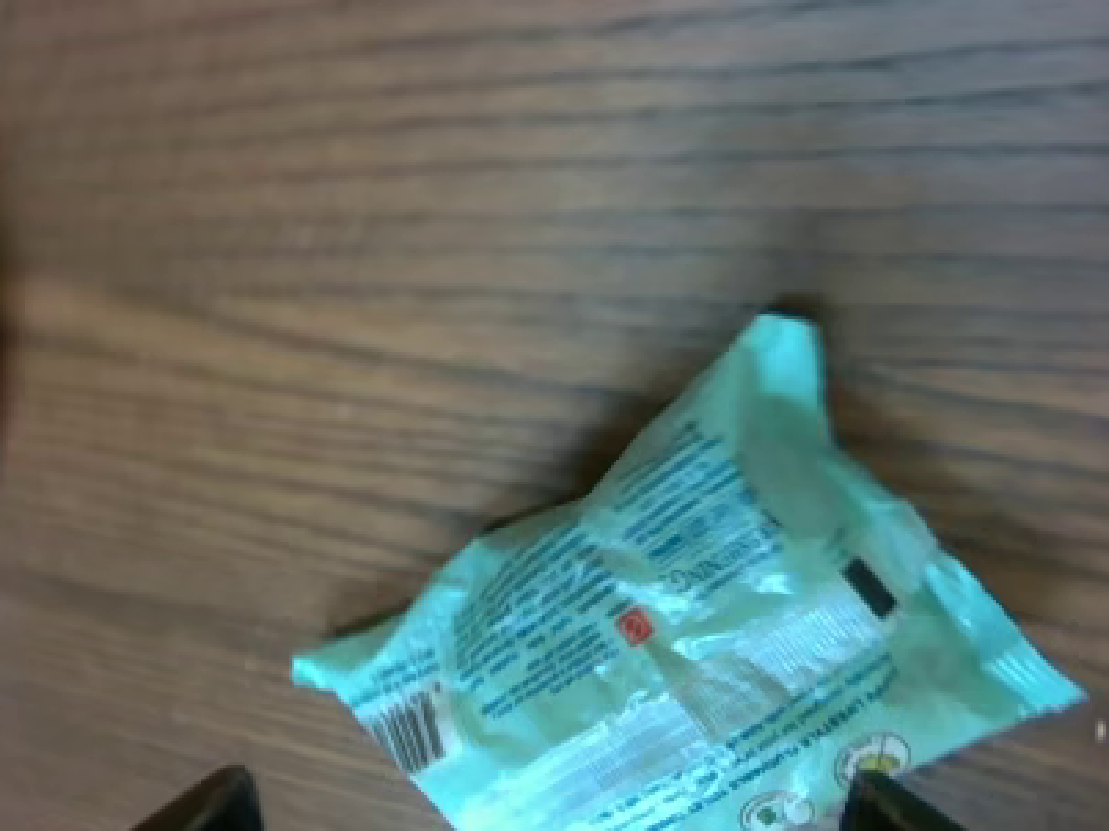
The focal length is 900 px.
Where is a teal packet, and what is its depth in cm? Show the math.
Pixel: (714, 642)
Edge pixels: (556, 507), (790, 826)
Size in the image = sqrt((790 - 556)^2 + (826 - 507)^2) = 396 px
Real size ≈ 6.7 cm
Distance = focal length * real size / size in the image = 900 * 6.7 / 396 = 15.2 cm
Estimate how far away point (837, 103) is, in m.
0.146
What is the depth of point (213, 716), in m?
0.220
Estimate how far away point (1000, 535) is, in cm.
15.8
